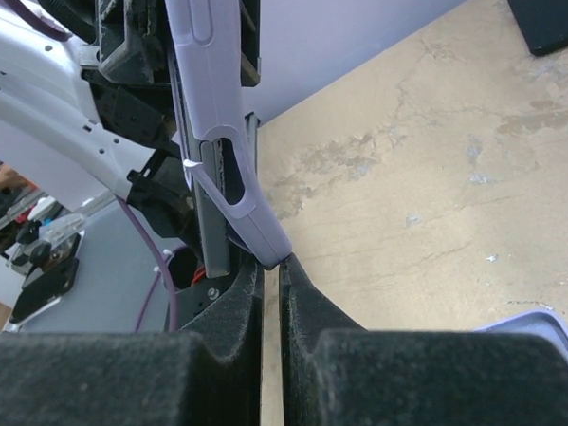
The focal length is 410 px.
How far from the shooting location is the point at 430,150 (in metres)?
0.435

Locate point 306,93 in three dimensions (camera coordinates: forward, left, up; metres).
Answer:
(0.699, -0.038, 0.202)

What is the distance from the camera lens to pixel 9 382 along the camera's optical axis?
0.104 ft

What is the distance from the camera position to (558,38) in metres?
0.417

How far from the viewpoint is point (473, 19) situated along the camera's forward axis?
539 millimetres

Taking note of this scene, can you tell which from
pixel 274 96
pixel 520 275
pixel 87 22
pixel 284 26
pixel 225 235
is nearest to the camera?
pixel 225 235

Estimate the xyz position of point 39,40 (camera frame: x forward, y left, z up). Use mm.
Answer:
(304, 184, 129)

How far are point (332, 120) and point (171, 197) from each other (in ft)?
0.891

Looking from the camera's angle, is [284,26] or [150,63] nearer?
[150,63]

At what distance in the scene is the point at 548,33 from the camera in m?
0.430

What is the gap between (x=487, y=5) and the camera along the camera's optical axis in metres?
0.540

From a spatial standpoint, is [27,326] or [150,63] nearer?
[150,63]

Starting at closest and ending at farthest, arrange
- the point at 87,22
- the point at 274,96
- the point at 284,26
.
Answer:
the point at 87,22, the point at 284,26, the point at 274,96

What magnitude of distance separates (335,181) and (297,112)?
0.207 m

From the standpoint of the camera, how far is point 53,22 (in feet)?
1.012

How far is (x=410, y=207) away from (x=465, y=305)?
0.119m

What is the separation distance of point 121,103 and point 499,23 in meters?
0.458

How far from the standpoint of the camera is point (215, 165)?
103mm

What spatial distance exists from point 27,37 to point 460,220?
377 mm

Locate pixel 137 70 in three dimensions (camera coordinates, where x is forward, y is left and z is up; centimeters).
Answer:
(15.6, 5.6, 5.4)

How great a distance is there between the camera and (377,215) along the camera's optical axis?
0.420 m

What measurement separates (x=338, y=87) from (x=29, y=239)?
1000 millimetres

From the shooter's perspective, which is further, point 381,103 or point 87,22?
point 381,103
